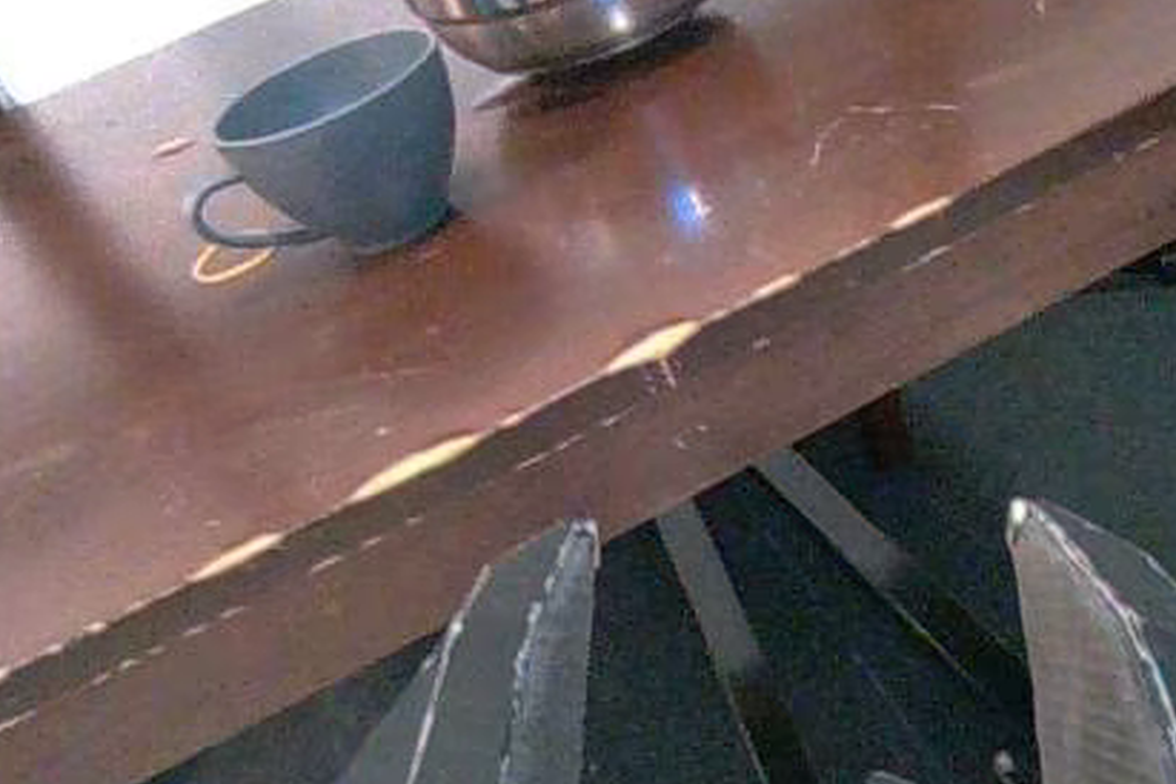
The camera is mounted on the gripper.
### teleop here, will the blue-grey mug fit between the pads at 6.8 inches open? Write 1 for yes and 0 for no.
1

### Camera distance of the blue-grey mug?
16.3 inches.

